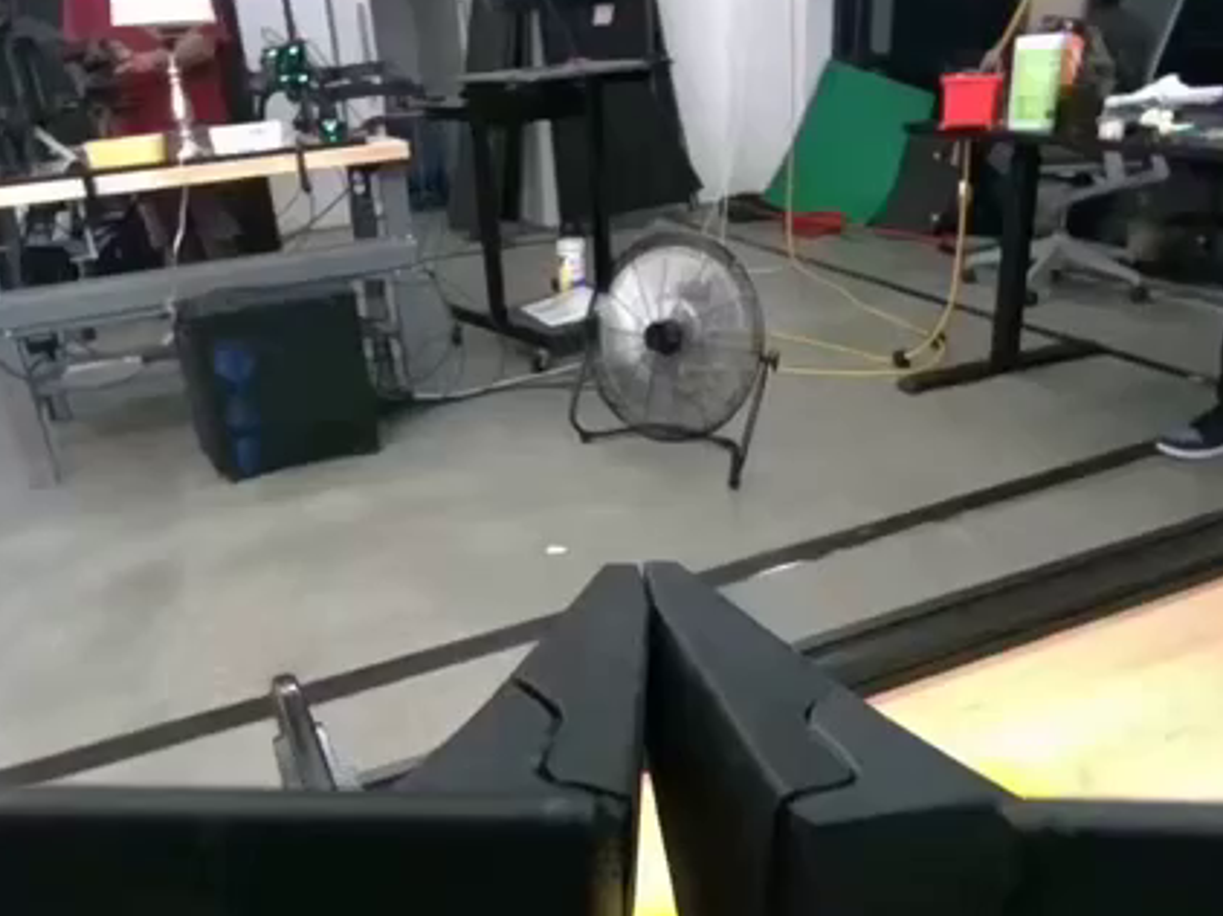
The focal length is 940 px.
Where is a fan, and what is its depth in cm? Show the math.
Pixel: (676, 360)
Opposite edges: (652, 439), (711, 242)
Apparent span = sqrt((711 - 652)^2 + (439 - 242)^2) = 206 px
Physical span ≈ 51.7 cm
Depth = focal length * physical span / apparent span = 940 * 51.7 / 206 = 235.9 cm
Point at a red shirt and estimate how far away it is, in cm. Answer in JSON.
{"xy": [143, 100], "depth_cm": 262.4}
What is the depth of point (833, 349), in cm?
311.6
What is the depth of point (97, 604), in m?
2.028
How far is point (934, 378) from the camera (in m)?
2.768
